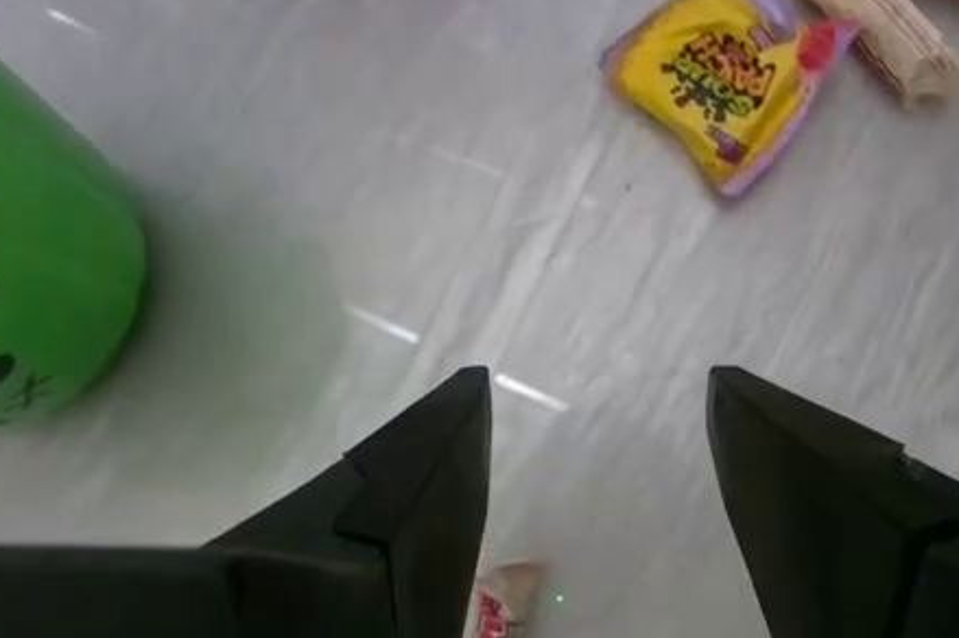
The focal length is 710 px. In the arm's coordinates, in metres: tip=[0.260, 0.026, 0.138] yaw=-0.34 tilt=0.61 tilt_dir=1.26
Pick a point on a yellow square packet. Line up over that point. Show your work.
Yellow square packet: pixel (719, 64)
Spot straight below the gripper: (573, 446)
Offset right in the image ≈ 0.057 m
Offset up in the image ≈ 0.140 m
Image right, in the arm's axes = (cos(yaw), sin(yaw)) = (cos(-0.34), sin(-0.34)) = (0.943, -0.333)
Image up, in the arm's axes = (-sin(yaw), cos(yaw)) = (0.333, 0.943)
Move = offset right × image right + offset up × image up = 0.057 × (0.943, -0.333) + 0.140 × (0.333, 0.943) = (0.100, 0.113) m
Target = tip + move = (0.260, 0.026) + (0.100, 0.113) = (0.360, 0.139) m
Length of the move = √(0.100² + 0.113²) = 0.151 m
Lined up before the move (within 0.02 m)? 0.151 ≥ 0.02, so no
